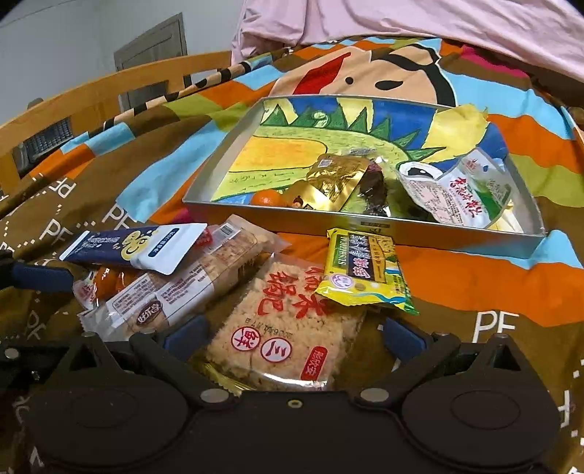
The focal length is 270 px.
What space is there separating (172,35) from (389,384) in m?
1.75

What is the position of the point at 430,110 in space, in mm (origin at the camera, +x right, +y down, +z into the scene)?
(203, -213, 334)

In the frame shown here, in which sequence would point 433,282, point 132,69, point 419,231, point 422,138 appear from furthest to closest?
1. point 132,69
2. point 422,138
3. point 419,231
4. point 433,282

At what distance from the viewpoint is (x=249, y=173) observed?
319 mm

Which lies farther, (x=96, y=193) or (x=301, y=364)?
(x=96, y=193)

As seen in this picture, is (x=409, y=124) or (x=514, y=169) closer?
(x=514, y=169)

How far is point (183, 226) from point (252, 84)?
0.41 metres

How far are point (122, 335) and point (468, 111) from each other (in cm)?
46.9

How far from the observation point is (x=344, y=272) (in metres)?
0.16

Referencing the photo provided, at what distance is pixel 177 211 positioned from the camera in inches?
10.42

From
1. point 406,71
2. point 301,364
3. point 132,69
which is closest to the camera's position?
point 301,364

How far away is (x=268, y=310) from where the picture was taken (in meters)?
0.16

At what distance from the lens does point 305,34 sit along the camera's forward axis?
616 mm

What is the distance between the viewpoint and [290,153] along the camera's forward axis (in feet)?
1.09

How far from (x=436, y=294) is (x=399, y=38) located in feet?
1.90

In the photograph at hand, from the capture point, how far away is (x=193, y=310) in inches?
5.69

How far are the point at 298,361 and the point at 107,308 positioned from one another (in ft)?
0.37

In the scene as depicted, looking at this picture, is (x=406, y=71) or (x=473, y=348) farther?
(x=406, y=71)

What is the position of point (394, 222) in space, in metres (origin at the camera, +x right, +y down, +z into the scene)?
(0.078, -0.023, 0.207)

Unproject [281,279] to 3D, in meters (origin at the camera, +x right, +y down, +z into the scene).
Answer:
(-0.009, 0.018, 0.178)

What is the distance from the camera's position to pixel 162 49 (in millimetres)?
1151

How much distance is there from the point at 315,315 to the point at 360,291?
1.18 inches

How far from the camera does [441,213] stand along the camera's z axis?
0.717ft
